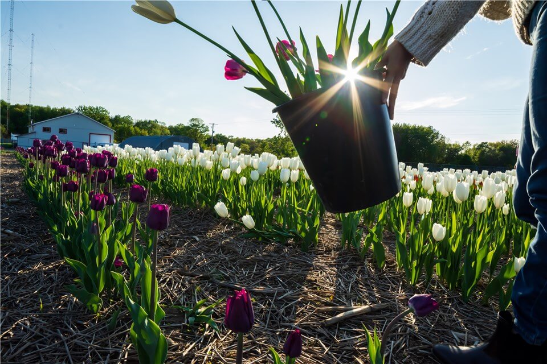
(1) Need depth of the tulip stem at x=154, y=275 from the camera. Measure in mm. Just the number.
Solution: 1066
